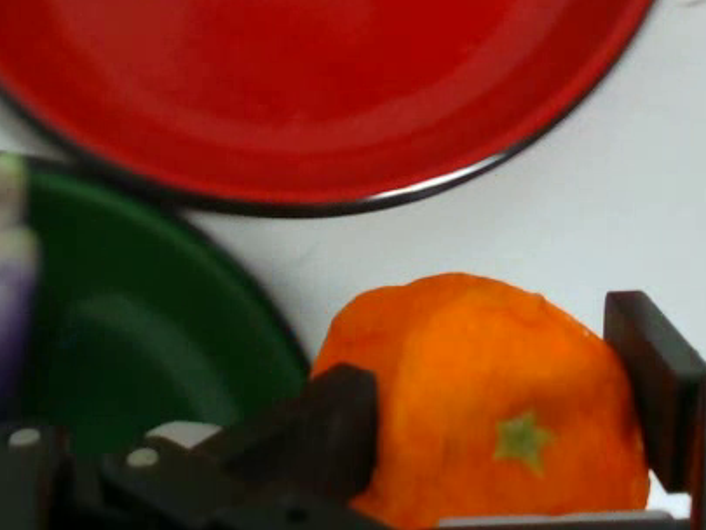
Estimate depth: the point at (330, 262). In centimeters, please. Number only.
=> 31.2
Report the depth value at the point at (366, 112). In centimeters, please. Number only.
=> 31.2
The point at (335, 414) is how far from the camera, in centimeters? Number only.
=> 15.7
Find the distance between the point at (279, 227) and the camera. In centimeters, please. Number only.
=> 31.2
